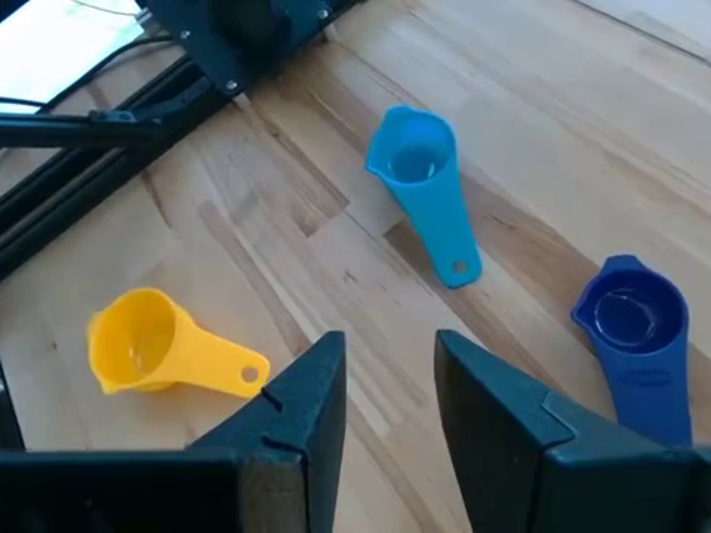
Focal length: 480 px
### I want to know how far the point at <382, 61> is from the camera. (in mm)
431 millimeters

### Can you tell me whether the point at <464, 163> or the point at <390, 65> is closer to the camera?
the point at <464, 163>

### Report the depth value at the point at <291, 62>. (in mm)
463 millimeters

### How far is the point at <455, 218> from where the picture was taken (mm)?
326 millimeters

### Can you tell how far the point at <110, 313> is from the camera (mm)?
350 millimeters

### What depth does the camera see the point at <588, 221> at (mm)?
321 millimeters

